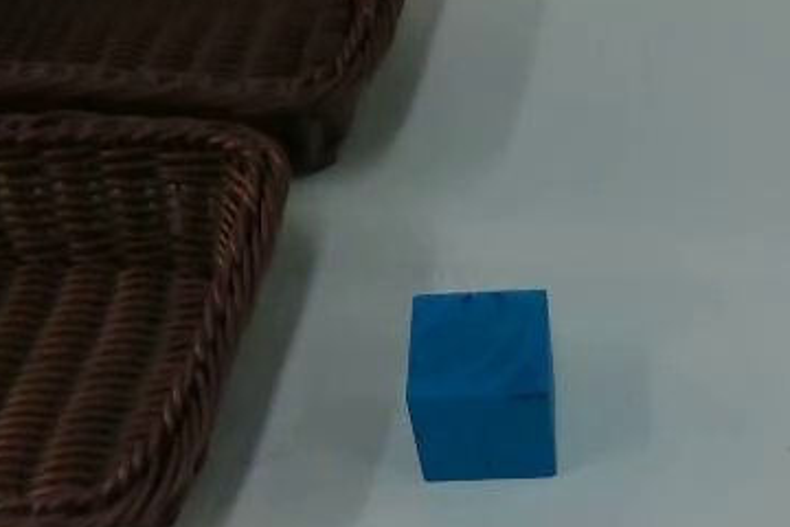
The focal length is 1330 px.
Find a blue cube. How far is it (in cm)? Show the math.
Location: (481, 345)
Endpoints: (476, 292), (483, 477)
Size in pixels = sqrt((483 - 476)**2 + (477 - 292)**2) = 185 px
Physical size ~ 6.6 cm
Distance from the camera = focal length * physical size / size in pixels = 1330 * 6.6 / 185 = 47.4 cm
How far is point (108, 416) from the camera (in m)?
0.498
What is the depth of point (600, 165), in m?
0.593
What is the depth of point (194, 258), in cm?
54.4
